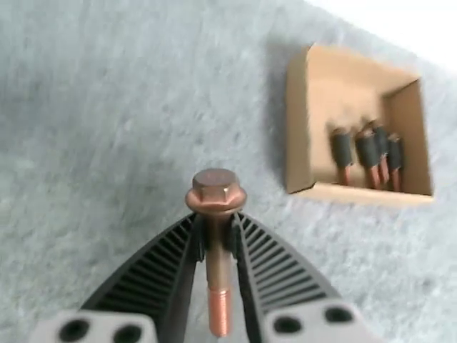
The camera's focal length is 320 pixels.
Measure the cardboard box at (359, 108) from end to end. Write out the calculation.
True span ≈ 15.6 cm
Opposite edges: (359, 202), (360, 55)
Span in the image = √((360 − 359)² + (202 − 55)²) = 147 px
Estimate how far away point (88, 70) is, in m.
0.306
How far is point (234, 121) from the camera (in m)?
0.341
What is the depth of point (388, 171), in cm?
37.9
